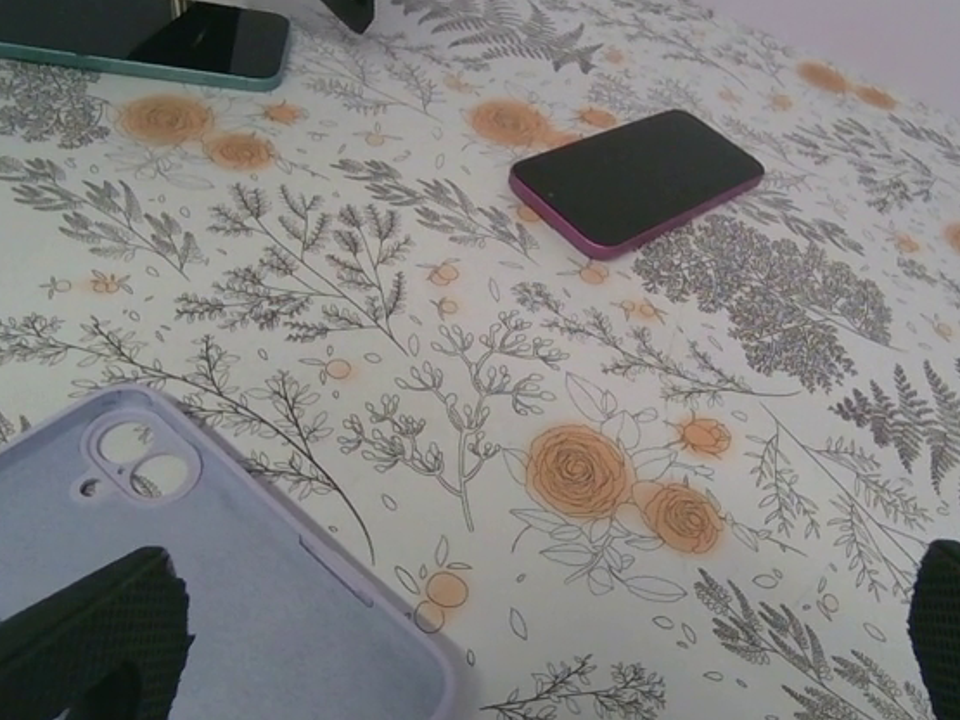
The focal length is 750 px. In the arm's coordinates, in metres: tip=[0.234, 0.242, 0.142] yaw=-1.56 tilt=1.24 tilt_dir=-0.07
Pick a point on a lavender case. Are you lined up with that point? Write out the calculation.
Lavender case: at (310, 663)
Where the gripper would land if it went straight down: below the picture
Gap right in the picture: about -0.043 m
Gap up in the picture: about 0.036 m
Picture right, in the arm's axes = (cos(yaw), sin(yaw)) = (cos(-1.56), sin(-1.56)) = (0.011, -1.000)
Picture up, in the arm's axes = (-sin(yaw), cos(yaw)) = (1.000, 0.011)
Move = gap right * picture right + gap up * picture up = -0.043 * (0.011, -1.000) + 0.036 * (1.000, 0.011) = (0.036, 0.043) m
New position = tip + move = (0.234, 0.242) + (0.036, 0.043) = (0.270, 0.285) m
Distance to move = sqrt(0.036^2 + 0.043^2) = 0.056 m
Lined up (within 0.02 m)? 0.056 >= 0.02, so no
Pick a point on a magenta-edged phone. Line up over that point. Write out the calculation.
Magenta-edged phone: at (647, 173)
Where the gripper would land if it went straight down: below the picture
Gap right in the picture: about 0.073 m
Gap up in the picture: about 0.291 m
Picture right, in the arm's axes = (cos(yaw), sin(yaw)) = (cos(-1.56), sin(-1.56)) = (0.011, -1.000)
Picture up, in the arm's axes = (-sin(yaw), cos(yaw)) = (1.000, 0.011)
Move = gap right * picture right + gap up * picture up = 0.073 * (0.011, -1.000) + 0.291 * (1.000, 0.011) = (0.292, -0.070) m
New position = tip + move = (0.234, 0.242) + (0.292, -0.070) = (0.526, 0.172) m
Distance to move = sqrt(0.292^2 + (-0.070)^2) = 0.300 m
Lined up before moving (within 0.02 m)? 0.300 >= 0.02, so no
